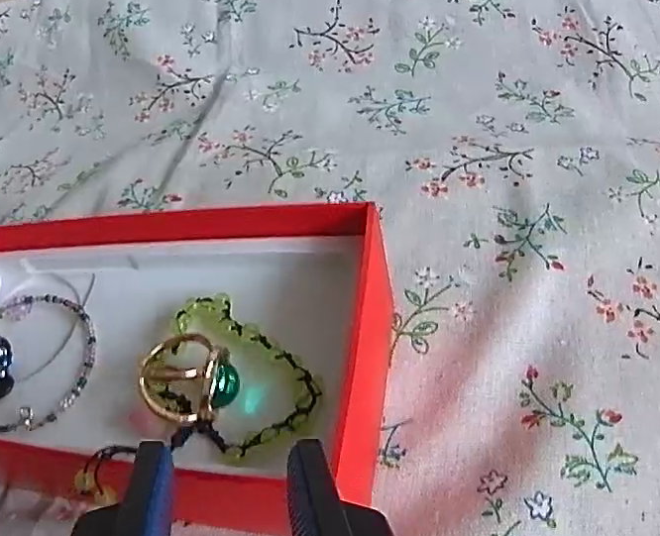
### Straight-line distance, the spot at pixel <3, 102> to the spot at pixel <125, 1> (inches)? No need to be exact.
5

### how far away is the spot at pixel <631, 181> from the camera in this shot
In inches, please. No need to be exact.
10

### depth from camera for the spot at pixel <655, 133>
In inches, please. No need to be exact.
11

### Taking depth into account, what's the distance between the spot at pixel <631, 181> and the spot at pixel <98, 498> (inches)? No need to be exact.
10

